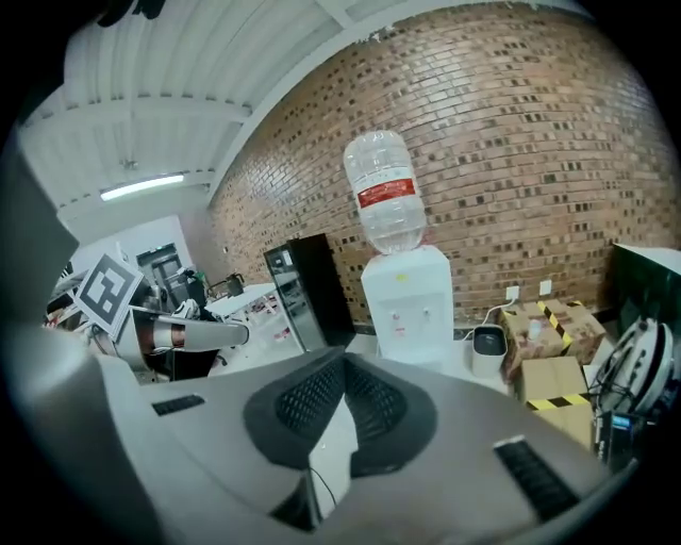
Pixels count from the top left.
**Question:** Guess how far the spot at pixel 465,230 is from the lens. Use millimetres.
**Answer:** I'd say 762 millimetres.

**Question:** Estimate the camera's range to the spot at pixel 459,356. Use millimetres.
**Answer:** Maybe 838 millimetres.

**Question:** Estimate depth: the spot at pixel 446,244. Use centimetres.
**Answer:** I'd estimate 84.8 centimetres.

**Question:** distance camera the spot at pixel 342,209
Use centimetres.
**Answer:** Approximately 112.2 centimetres.

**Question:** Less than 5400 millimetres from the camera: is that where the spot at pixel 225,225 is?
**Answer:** yes

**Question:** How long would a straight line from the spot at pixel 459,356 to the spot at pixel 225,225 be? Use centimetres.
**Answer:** Close to 334.6 centimetres.

